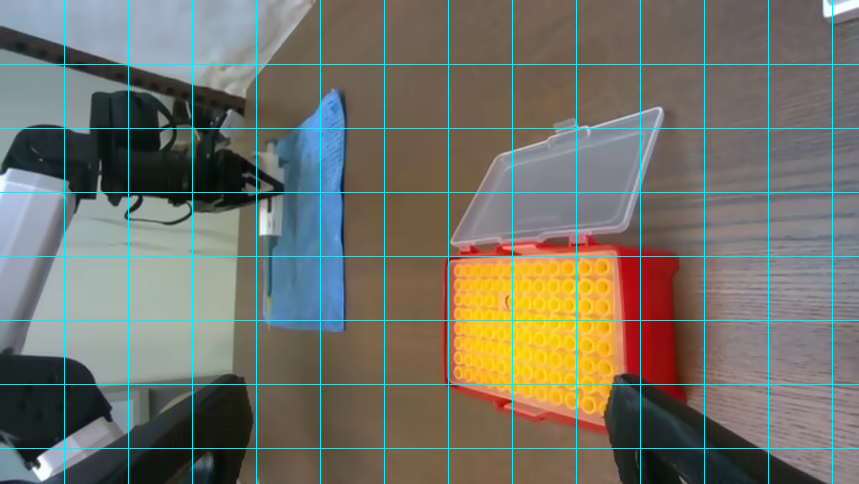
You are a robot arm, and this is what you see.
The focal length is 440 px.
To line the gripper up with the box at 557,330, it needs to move 0.064 m right.
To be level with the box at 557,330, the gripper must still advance 0.103 m.
